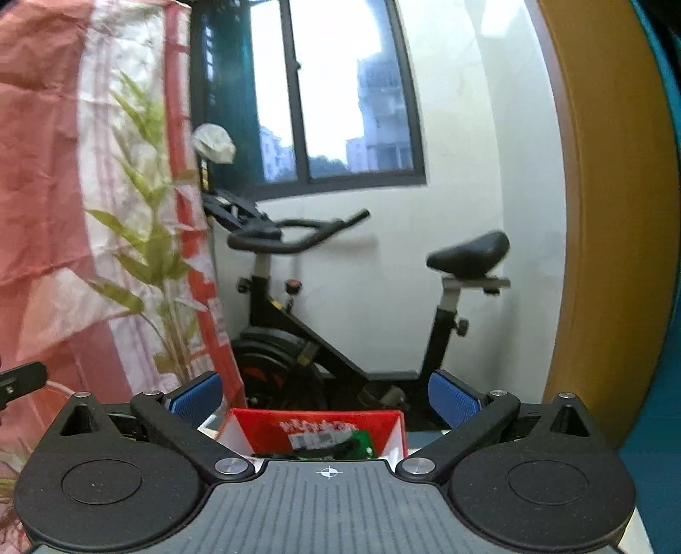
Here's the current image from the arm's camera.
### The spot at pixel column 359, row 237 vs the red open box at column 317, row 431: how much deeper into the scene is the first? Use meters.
~0.637 meters

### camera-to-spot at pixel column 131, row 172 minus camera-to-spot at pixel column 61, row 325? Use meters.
~0.152 meters

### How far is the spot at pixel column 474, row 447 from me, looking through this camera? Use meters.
~0.062 meters

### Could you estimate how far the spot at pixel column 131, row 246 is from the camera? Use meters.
~0.597 meters

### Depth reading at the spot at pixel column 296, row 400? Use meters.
~1.080 meters

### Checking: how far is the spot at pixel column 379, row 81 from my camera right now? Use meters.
~1.081 meters

